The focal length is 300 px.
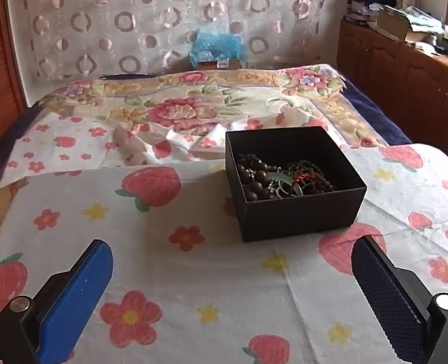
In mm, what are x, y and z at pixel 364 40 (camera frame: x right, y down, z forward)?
(984, -972, 1751)

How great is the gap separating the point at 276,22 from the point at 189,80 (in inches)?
39.96

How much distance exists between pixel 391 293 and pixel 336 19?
7.854 ft

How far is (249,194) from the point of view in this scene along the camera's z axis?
0.988 ft

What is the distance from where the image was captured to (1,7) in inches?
30.91

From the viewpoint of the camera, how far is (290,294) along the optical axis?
0.251 meters

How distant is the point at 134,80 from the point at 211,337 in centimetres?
134.4

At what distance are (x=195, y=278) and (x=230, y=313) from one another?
0.048 metres

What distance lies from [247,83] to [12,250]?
123.0 centimetres

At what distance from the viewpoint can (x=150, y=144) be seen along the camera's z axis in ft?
2.990

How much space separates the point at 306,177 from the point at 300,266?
3.91 inches

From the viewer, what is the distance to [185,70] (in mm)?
2046

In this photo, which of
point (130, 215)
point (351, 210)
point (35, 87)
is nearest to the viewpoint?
point (351, 210)

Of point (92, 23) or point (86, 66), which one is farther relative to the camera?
point (86, 66)

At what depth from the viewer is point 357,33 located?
1790 mm

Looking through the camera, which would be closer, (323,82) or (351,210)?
(351,210)

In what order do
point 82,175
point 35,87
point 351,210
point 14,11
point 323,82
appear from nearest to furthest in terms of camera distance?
1. point 351,210
2. point 82,175
3. point 323,82
4. point 14,11
5. point 35,87

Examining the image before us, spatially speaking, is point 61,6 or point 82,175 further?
point 61,6

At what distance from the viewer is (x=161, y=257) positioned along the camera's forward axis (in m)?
0.284

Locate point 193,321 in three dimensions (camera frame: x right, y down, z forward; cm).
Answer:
(-2.6, 11.8, 23.2)

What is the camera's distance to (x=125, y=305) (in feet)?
0.791

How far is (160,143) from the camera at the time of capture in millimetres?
912

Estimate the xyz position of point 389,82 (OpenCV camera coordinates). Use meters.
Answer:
(1.042, -0.613, 1.597)
